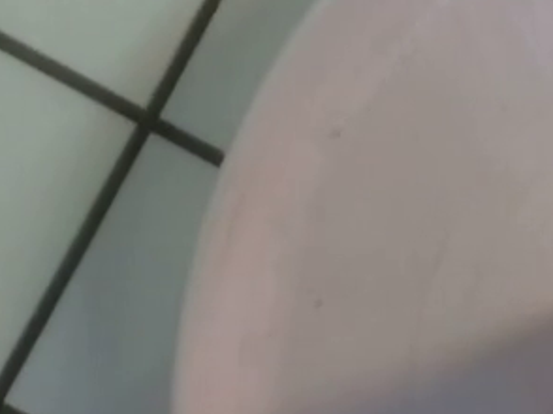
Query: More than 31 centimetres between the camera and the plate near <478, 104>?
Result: no
